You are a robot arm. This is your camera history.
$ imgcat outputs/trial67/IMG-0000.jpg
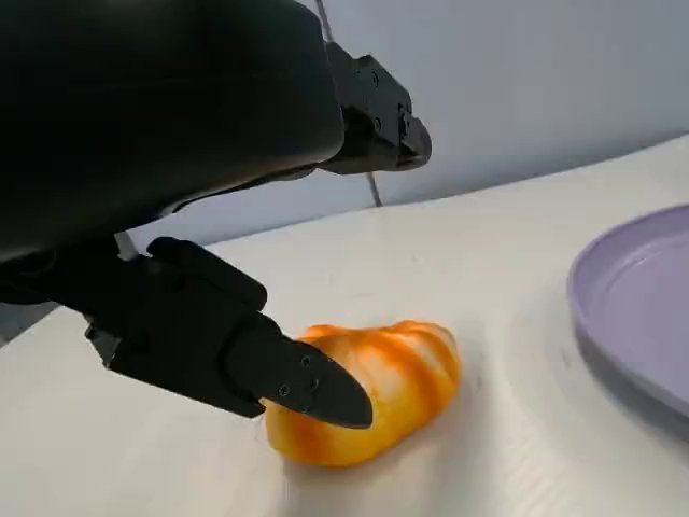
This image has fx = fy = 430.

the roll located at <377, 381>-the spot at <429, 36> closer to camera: the roll located at <377, 381>
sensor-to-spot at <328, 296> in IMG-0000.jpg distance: 37 cm
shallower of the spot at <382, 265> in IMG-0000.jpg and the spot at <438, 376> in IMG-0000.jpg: the spot at <438, 376> in IMG-0000.jpg
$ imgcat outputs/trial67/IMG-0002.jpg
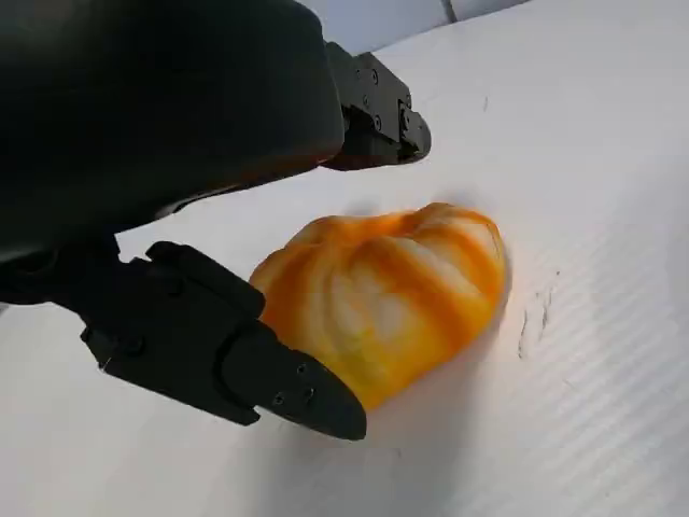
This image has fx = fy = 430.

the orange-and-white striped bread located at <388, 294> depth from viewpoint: 14 cm
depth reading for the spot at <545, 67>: 27 cm
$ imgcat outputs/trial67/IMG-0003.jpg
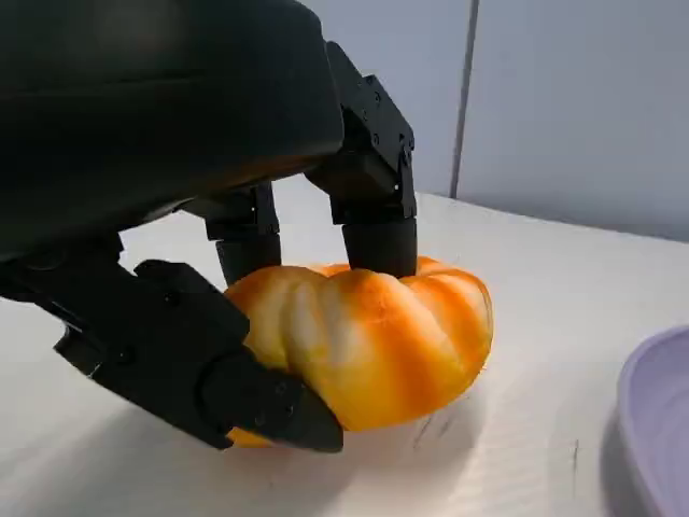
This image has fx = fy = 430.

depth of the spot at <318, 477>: 14 cm
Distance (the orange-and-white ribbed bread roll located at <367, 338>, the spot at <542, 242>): 30 cm
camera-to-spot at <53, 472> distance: 14 cm
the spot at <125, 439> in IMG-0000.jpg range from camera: 27 cm
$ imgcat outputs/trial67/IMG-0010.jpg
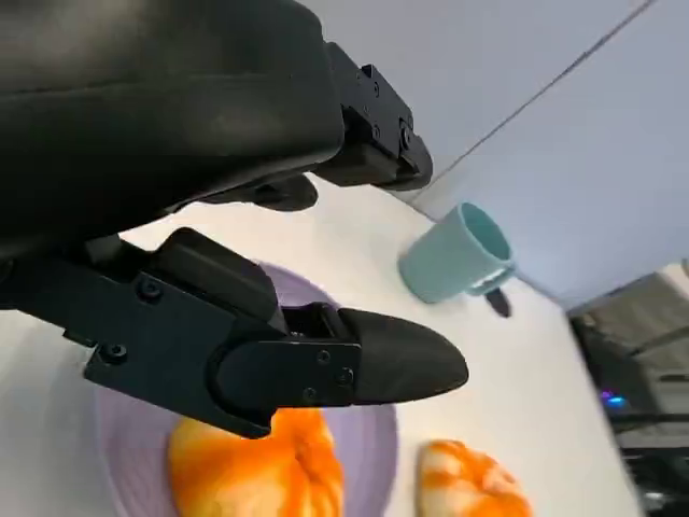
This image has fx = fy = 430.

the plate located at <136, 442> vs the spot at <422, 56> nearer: the plate located at <136, 442>
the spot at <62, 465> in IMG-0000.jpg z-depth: 27 cm
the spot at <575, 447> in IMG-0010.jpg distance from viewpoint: 50 cm
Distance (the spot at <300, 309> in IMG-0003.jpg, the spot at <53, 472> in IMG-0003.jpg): 10 cm
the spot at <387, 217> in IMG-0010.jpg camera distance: 52 cm
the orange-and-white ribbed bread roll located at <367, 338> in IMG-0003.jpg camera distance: 11 cm
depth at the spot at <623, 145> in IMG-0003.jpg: 37 cm
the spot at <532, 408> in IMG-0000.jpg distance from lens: 20 cm
